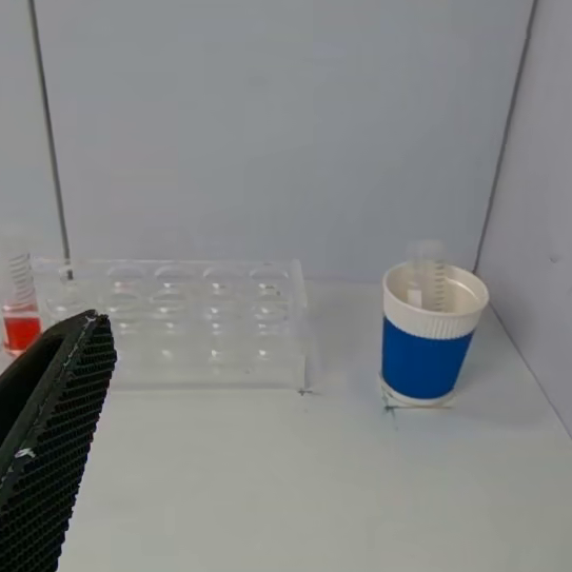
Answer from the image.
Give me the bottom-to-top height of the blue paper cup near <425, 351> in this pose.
88 millimetres

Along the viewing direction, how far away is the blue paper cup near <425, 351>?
491 millimetres

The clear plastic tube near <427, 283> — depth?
522 millimetres

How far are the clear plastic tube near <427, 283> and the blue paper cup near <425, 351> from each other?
60 millimetres

